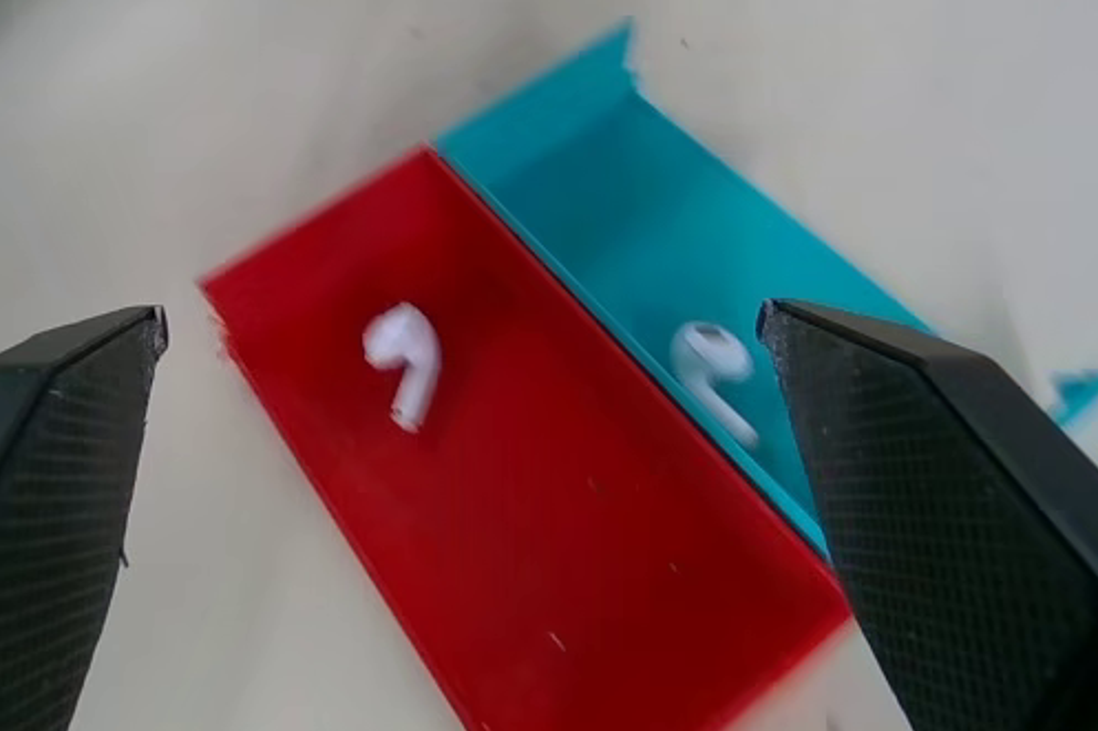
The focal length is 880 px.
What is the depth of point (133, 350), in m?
0.10
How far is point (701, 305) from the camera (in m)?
0.24
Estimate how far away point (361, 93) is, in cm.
30.5
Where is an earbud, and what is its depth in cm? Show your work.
Position in the image: (400, 338)
Edge pixels: (386, 312), (428, 407)
Span in pixels = sqrt((428 - 386)**2 + (407 - 312)**2) = 104 px
True span ~ 2.7 cm
Distance from the camera = focal length * true span / span in pixels = 880 * 2.7 / 104 = 22.8 cm
